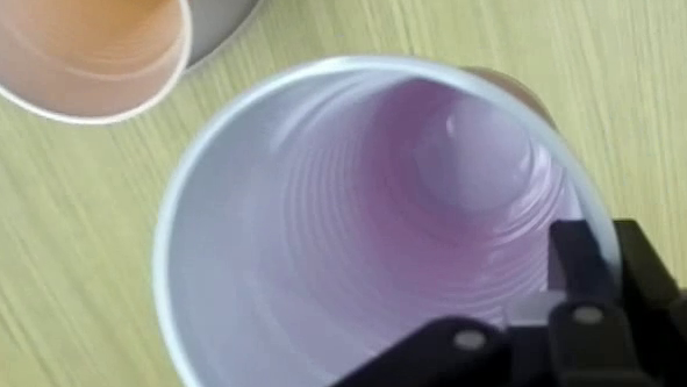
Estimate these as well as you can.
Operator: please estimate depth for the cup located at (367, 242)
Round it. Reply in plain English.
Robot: The distance between the camera and the cup located at (367, 242) comes out to 23 centimeters.
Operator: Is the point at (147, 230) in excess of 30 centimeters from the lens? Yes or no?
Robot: Yes
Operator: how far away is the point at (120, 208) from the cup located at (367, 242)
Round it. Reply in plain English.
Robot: Measured point to point, the cup located at (367, 242) and the point at (120, 208) are 34 centimeters apart.
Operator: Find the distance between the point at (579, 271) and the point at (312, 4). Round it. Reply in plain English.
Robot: Taking depth into account, the point at (579, 271) and the point at (312, 4) are 35 centimeters apart.
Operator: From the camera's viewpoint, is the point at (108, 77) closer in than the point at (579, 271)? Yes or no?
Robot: No
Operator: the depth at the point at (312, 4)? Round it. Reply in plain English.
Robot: The point at (312, 4) sits 47 centimeters from the camera.
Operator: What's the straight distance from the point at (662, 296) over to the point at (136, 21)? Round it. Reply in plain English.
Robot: The segment joining the point at (662, 296) and the point at (136, 21) has a length of 33 centimeters.
